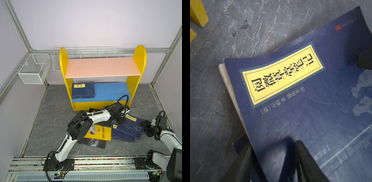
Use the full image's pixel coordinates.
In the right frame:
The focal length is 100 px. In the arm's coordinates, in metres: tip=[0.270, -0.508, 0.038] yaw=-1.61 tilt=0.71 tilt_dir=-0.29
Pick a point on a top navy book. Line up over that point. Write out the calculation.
Top navy book: at (313, 102)
Where the gripper would land: (271, 149)
Error right in the picture ≈ 0.045 m
Error up in the picture ≈ 0.040 m
Picture right, in the arm's axes = (cos(yaw), sin(yaw)) = (cos(-1.61), sin(-1.61)) = (-0.039, -0.999)
Picture up, in the arm's axes = (-sin(yaw), cos(yaw)) = (0.999, -0.039)
Move = error right × picture right + error up × picture up = 0.045 × (-0.039, -0.999) + 0.040 × (0.999, -0.039) = (0.038, -0.047) m
Target = tip + move = (0.270, -0.508) + (0.038, -0.047) = (0.308, -0.555) m
Distance to move = √(0.038² + (-0.047)²) = 0.060 m
Lined up already (within 0.02 m)? 0.060 ≥ 0.02, so no
